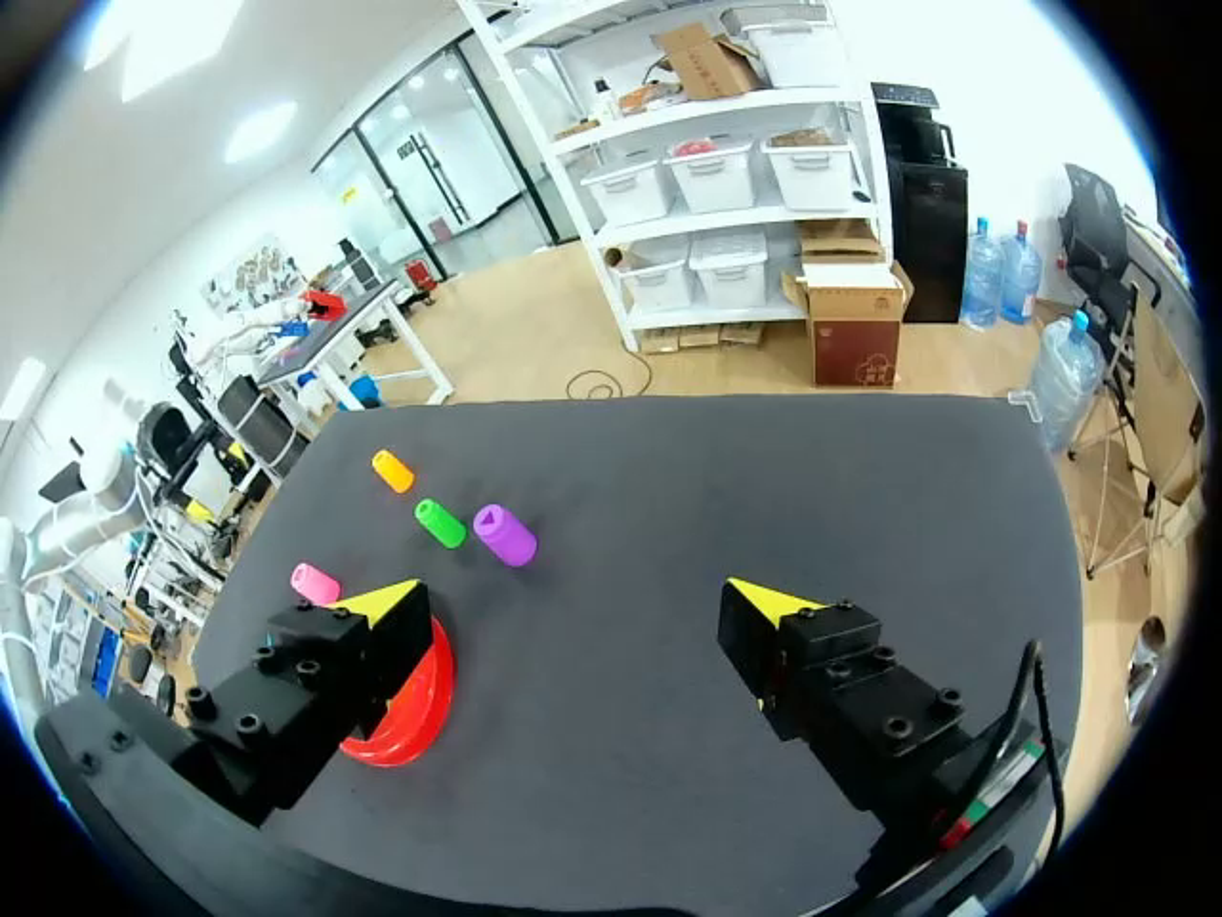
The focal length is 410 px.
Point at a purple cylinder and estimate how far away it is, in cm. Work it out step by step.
Position in the image: (506, 537)
Endpoints: (480, 511), (530, 561)
Size in the image = √((530 - 480)² + (561 - 511)²) = 71 px
Real size ≈ 6.3 cm
Depth = focal length × real size / size in the image = 410 × 6.3 / 71 = 36.4 cm
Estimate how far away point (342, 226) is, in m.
3.831
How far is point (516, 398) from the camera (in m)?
1.969
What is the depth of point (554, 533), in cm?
36.3
